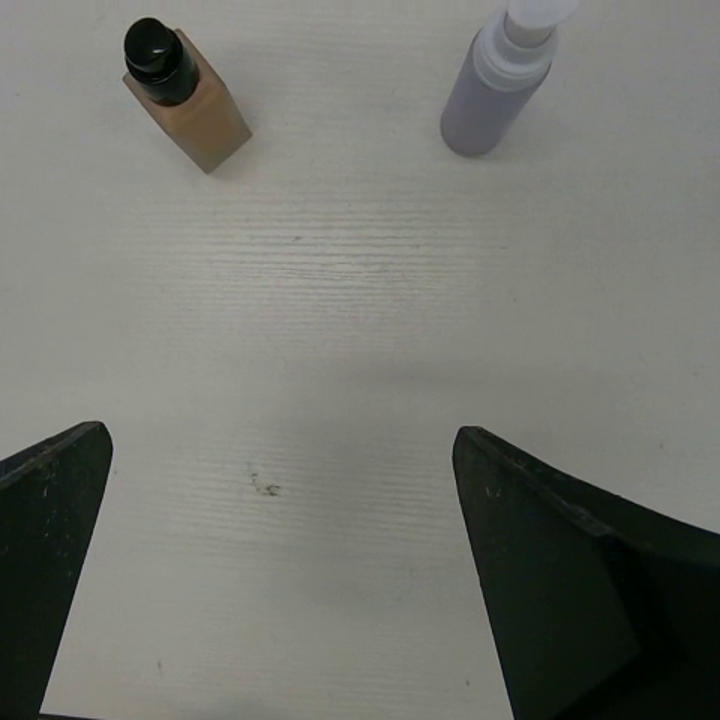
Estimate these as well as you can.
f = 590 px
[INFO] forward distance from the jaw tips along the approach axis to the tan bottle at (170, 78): 132 millimeters
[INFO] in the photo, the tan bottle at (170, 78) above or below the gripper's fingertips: above
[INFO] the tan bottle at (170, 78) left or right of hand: left
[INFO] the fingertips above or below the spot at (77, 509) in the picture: above
